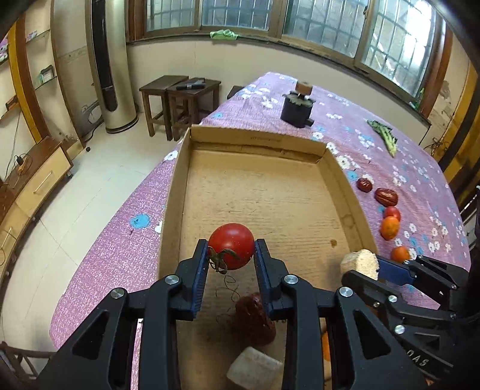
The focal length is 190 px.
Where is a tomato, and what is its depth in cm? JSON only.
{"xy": [230, 244], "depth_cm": 10.4}
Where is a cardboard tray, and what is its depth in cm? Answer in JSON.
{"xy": [285, 187], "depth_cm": 22.4}
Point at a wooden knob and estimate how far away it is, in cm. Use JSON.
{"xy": [304, 88], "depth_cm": 28.7}
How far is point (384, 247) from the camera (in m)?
0.186
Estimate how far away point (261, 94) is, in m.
0.401
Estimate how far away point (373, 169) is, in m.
0.277
